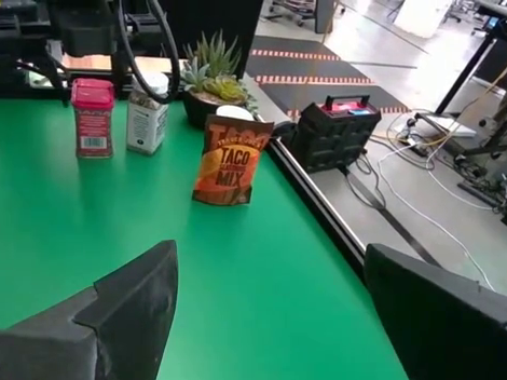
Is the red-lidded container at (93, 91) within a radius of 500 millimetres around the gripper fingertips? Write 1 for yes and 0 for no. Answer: 1
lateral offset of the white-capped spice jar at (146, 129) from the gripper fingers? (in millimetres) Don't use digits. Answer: One hundred forty millimetres left
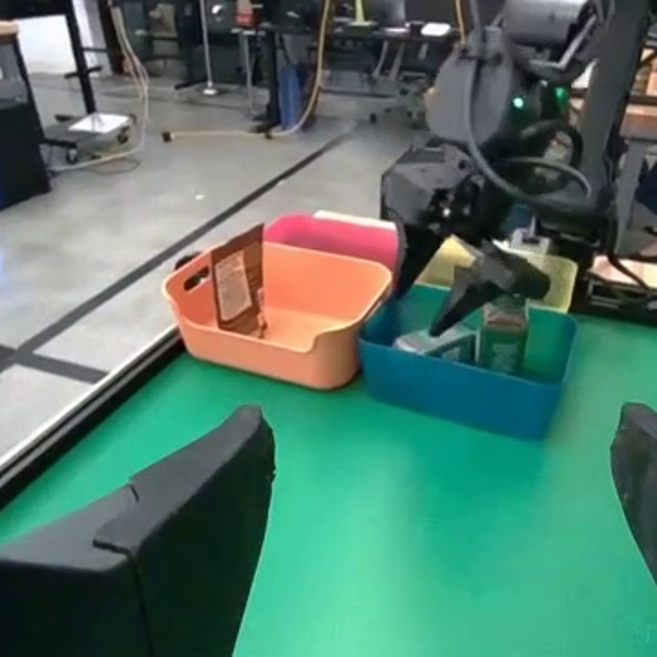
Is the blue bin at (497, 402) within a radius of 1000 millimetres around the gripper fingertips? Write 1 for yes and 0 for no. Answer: 1
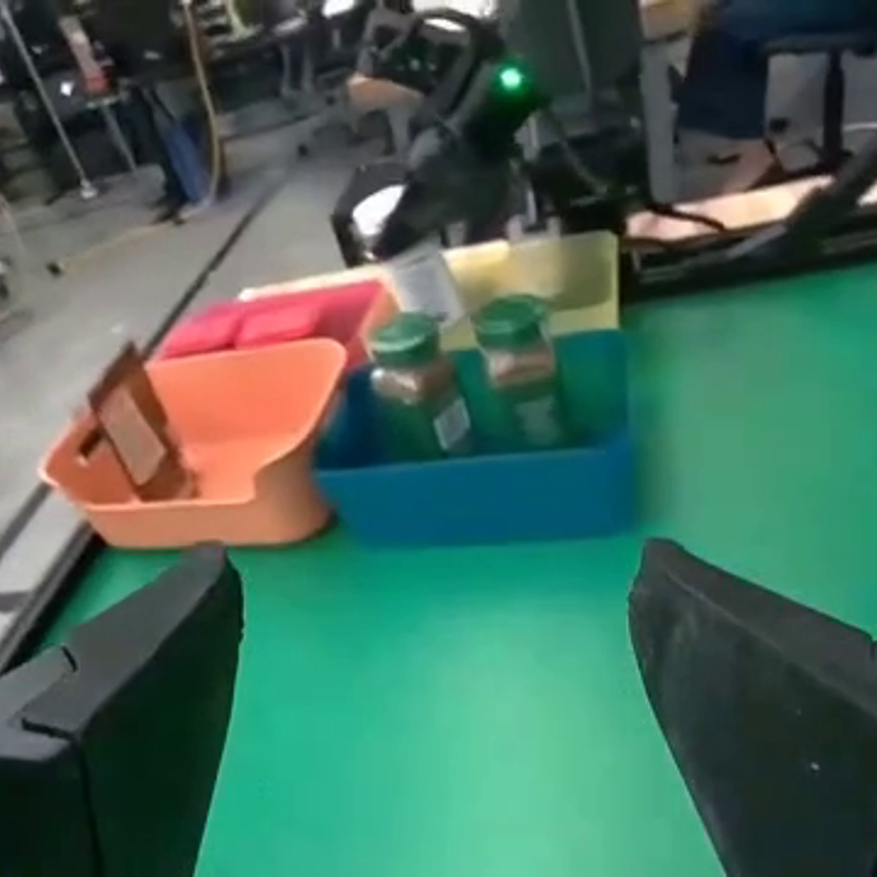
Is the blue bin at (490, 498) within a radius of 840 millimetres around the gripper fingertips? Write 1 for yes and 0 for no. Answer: 1
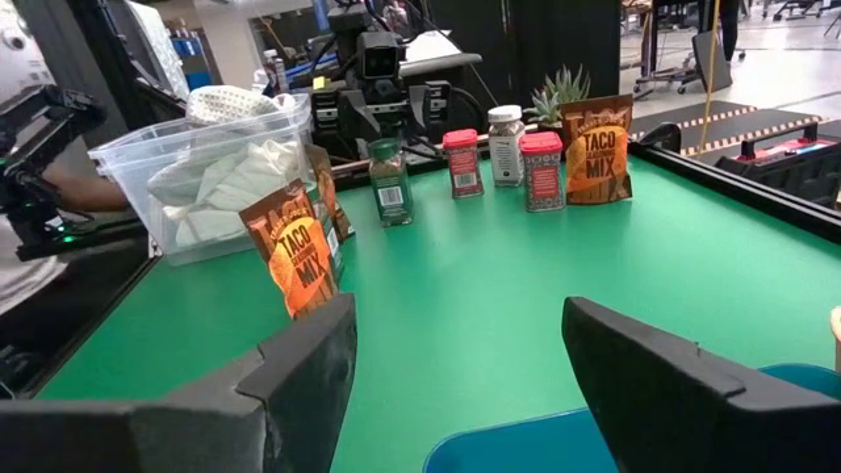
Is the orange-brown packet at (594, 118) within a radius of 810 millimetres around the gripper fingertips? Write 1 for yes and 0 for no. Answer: 1
